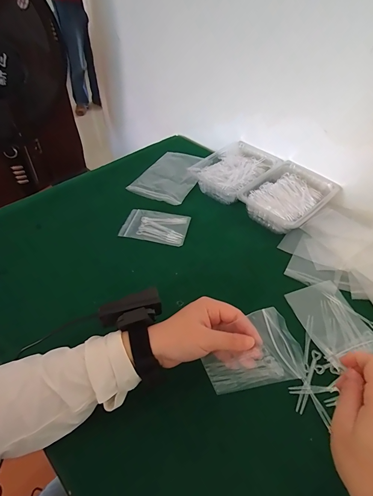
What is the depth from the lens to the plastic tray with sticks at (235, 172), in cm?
64.3
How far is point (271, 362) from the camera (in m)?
0.323
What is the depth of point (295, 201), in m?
0.557
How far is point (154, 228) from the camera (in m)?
0.557
